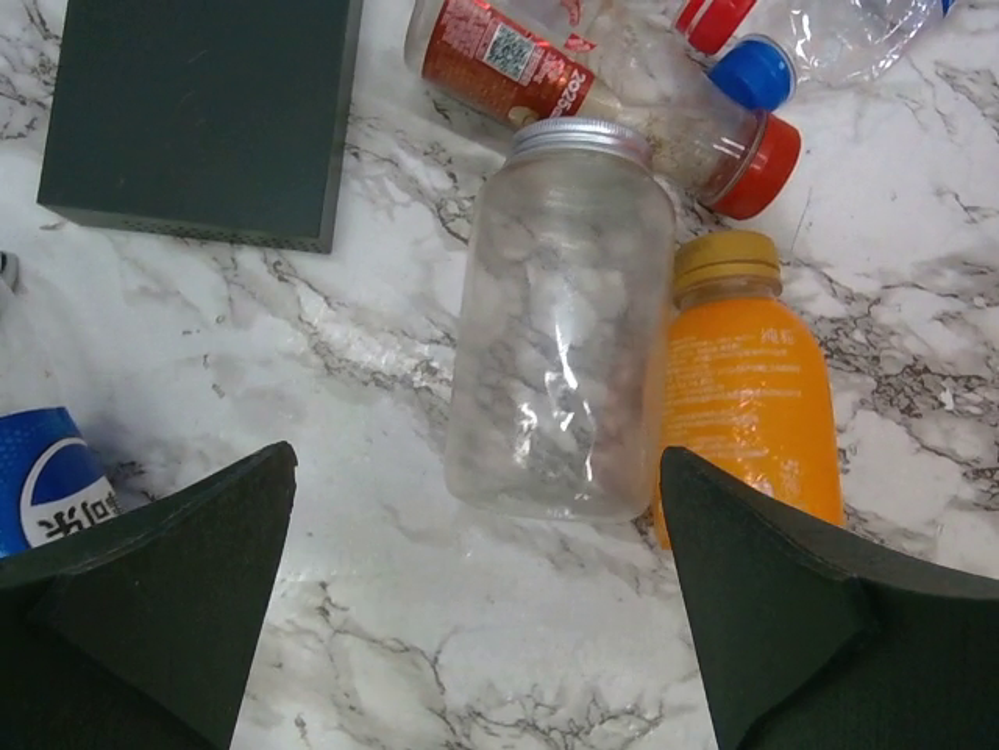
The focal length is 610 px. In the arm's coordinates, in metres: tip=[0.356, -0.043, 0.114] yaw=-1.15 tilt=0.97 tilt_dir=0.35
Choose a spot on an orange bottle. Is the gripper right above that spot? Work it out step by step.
Orange bottle: at (746, 402)
Going straight down, the gripper lands at: (461, 451)
Gap right in the picture ≈ 0.091 m
Gap up in the picture ≈ 0.016 m
Picture right, in the arm's axes = (cos(yaw), sin(yaw)) = (cos(-1.15), sin(-1.15)) = (0.408, -0.913)
Picture up, in the arm's axes = (-sin(yaw), cos(yaw)) = (0.913, 0.408)
Move = gap right × picture right + gap up × picture up = 0.091 × (0.408, -0.913) + 0.016 × (0.913, 0.408) = (0.052, -0.077) m
Goal = tip + move = (0.356, -0.043) + (0.052, -0.077) = (0.408, -0.120) m
Distance to move = √(0.052² + (-0.077)²) = 0.093 m
Lined up (within 0.02 m)? 0.093 ≥ 0.02, so no
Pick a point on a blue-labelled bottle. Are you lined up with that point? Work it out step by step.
Blue-labelled bottle: at (56, 492)
Going straight down, the gripper lands at: (461, 451)
Gap right in the picture ≈ -0.127 m
Gap up in the picture ≈ -0.012 m
Picture right, in the arm's axes = (cos(yaw), sin(yaw)) = (cos(-1.15), sin(-1.15)) = (0.408, -0.913)
Picture up, in the arm's axes = (-sin(yaw), cos(yaw)) = (0.913, 0.408)
Move = gap right × picture right + gap up × picture up = -0.127 × (0.408, -0.913) + (-0.012) × (0.913, 0.408) = (-0.063, 0.111) m
Goal = tip + move = (0.356, -0.043) + (-0.063, 0.111) = (0.293, 0.068) m
Distance to move = √((-0.063)² + 0.111²) = 0.128 m
Lined up (within 0.02 m)? 0.128 ≥ 0.02, so no
